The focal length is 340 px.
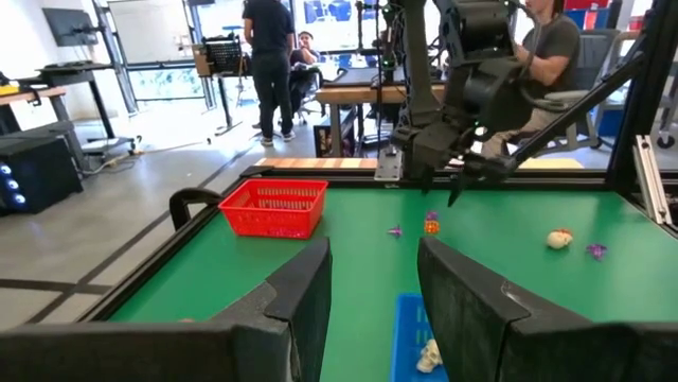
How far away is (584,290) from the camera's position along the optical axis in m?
0.402

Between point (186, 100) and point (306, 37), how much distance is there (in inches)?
63.71

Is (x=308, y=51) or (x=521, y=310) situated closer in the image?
(x=521, y=310)

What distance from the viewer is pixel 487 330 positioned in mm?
63

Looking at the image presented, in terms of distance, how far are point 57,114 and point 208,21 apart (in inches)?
67.17

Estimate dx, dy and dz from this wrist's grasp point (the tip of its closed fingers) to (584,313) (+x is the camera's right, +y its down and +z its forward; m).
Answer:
(0.253, 0.110, 0.258)

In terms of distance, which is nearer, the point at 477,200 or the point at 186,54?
the point at 477,200

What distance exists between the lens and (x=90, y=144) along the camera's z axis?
132.90 inches

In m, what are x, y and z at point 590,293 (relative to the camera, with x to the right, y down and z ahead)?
(0.290, 0.116, 0.396)

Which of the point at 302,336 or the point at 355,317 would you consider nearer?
the point at 302,336

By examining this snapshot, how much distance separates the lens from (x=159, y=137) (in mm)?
3720

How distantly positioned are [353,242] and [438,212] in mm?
167

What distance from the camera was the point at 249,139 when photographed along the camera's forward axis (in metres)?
3.765

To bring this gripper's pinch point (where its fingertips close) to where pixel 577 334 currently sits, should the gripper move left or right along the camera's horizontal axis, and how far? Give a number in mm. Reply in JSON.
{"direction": "right", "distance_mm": 19}

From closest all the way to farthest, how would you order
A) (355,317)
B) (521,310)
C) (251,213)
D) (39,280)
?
(521,310) < (355,317) < (251,213) < (39,280)

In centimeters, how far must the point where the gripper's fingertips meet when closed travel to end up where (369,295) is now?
32.6

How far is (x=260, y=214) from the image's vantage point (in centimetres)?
52.3

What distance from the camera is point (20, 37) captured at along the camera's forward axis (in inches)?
114.48

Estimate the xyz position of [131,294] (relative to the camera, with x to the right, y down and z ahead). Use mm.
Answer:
(-266, 127, 430)

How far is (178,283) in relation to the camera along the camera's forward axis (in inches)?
17.77

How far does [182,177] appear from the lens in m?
2.870

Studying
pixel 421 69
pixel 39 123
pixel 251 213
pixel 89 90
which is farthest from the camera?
pixel 89 90

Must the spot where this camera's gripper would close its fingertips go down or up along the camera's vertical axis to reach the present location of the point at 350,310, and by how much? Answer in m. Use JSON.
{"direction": "down", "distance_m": 0.116}

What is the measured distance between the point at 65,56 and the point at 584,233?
4.222 metres

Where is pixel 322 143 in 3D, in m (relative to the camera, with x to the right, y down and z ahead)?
(-0.147, -0.376, 2.577)

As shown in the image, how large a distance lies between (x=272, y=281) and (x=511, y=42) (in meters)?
0.481

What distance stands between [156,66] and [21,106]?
1.414m
